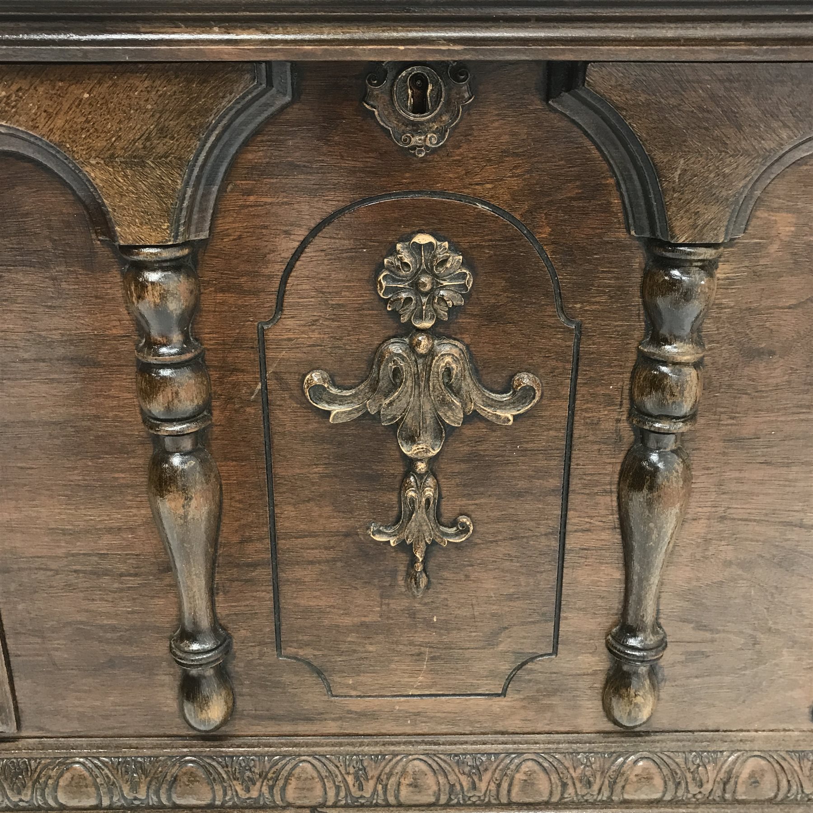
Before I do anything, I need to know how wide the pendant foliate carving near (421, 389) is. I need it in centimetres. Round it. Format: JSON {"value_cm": 11}
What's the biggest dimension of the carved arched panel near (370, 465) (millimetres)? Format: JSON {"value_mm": 250}
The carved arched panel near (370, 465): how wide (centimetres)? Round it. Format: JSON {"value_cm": 15}
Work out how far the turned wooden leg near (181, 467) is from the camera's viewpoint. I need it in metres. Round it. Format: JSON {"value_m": 0.62}
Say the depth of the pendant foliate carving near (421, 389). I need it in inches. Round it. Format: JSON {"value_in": 24}
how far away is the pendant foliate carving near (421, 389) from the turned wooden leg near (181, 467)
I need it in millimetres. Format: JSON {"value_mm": 121}
